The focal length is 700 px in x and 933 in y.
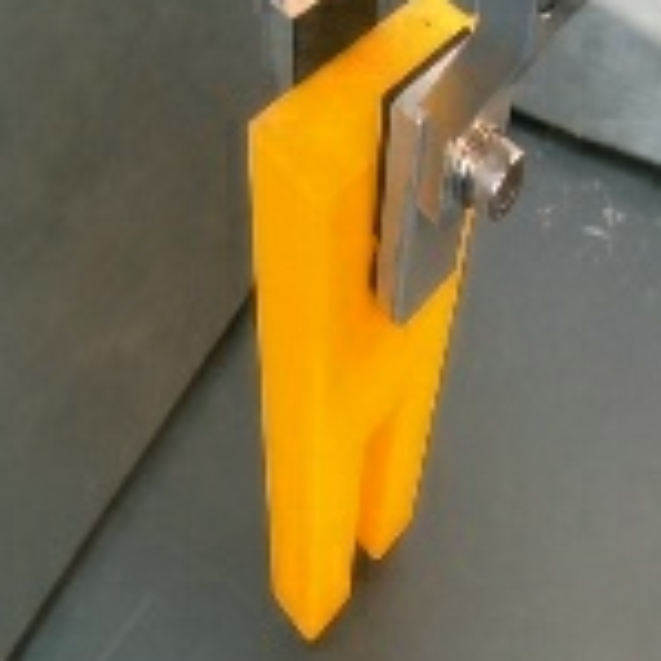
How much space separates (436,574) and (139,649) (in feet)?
0.363

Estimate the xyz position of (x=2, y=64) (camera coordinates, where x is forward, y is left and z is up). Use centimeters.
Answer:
(25.6, 12.1, 7.4)

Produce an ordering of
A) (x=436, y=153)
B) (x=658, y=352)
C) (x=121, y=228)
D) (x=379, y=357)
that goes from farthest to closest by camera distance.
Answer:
(x=658, y=352), (x=121, y=228), (x=379, y=357), (x=436, y=153)

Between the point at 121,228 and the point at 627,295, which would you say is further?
the point at 627,295

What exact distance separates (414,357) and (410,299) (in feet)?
0.132

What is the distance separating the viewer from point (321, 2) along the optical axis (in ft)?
0.415

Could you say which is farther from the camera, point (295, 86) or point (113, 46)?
point (113, 46)

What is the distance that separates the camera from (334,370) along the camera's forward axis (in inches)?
5.57

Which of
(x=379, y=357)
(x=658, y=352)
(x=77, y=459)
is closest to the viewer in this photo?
(x=379, y=357)

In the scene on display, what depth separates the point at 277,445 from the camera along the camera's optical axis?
17.4cm

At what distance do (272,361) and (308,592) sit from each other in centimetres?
7.1

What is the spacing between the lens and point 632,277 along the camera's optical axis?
33.7 centimetres

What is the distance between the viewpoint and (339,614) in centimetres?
25.1

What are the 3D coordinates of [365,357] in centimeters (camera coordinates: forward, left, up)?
(15.1, -0.8, -0.4)

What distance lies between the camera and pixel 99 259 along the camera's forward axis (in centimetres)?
27.3

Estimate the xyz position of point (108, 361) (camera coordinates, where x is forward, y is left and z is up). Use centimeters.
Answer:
(27.0, 8.7, -0.9)

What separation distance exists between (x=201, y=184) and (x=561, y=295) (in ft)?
0.563

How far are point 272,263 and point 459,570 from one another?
0.159 metres

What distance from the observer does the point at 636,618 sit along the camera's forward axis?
0.821ft

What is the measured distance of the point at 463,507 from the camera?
27.3 cm

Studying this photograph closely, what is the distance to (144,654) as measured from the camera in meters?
0.242

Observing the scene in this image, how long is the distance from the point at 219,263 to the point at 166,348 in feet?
0.134

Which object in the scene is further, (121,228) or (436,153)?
(121,228)
